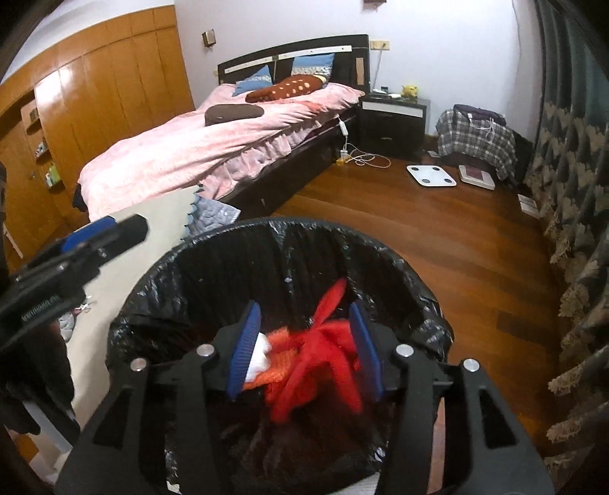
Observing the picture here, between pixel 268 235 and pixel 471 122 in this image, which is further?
pixel 471 122

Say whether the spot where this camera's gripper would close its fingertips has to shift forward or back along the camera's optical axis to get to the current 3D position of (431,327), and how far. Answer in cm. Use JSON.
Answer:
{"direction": "forward", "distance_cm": 3.9}

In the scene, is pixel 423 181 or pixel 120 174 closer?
pixel 120 174

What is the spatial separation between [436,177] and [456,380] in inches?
62.80

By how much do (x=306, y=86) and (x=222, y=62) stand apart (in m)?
1.724

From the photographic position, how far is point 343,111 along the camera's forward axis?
1459 mm

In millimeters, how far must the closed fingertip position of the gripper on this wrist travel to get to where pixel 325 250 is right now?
190

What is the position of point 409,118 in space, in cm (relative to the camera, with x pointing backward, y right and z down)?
(-131.2, 71.8, -91.0)

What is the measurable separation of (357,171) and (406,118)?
54.3 cm

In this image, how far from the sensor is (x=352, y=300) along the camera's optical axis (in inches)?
11.95

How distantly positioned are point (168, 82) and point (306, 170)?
2.963 m

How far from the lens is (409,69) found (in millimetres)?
1300

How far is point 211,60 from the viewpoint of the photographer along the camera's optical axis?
6.979ft

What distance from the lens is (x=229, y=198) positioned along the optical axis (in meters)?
0.918

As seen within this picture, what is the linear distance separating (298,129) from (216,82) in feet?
7.480

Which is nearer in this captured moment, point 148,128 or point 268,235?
point 268,235

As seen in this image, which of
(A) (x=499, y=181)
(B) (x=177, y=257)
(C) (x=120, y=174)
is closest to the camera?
(B) (x=177, y=257)

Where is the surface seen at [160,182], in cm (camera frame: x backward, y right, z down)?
(-69.0, -51.3, -23.8)

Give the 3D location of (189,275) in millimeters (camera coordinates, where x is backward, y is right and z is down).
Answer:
(-292, -159, 35)

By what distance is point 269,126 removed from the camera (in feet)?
3.302

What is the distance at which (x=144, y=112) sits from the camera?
2242mm

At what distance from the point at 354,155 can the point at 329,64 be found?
86.0cm

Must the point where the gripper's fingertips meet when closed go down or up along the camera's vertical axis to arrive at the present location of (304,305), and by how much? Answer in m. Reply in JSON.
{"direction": "down", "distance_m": 0.043}

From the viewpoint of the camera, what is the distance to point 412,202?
46.12 inches

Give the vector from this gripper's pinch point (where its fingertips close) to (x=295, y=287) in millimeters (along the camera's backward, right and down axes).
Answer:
(-202, -16, 17)

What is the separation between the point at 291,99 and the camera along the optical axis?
49.95 inches

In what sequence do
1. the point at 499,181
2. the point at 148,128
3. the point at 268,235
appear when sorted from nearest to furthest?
the point at 268,235 < the point at 499,181 < the point at 148,128
